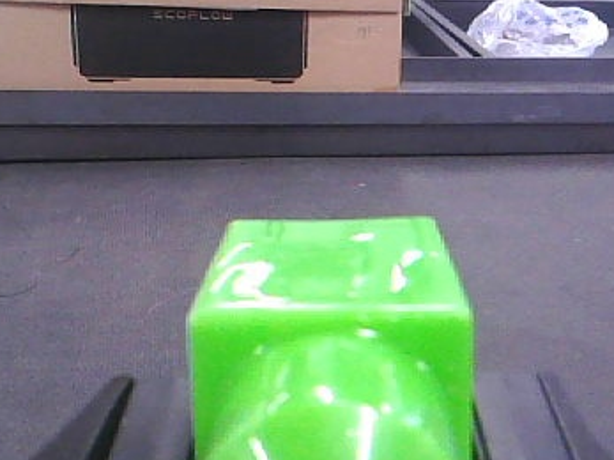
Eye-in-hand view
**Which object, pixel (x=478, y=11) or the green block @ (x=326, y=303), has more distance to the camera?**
pixel (x=478, y=11)

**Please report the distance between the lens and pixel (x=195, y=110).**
Maybe 0.89 m.

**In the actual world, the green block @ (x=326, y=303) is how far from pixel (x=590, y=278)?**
Just about 0.68 m.

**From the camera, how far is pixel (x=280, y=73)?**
Looks like 0.92 m.

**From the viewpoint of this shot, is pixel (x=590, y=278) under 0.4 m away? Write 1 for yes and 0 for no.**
0

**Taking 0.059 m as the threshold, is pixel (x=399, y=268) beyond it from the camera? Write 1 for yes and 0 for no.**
1

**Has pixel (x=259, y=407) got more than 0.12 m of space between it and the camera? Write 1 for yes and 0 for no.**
0

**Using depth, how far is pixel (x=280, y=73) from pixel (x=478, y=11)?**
1.05 m

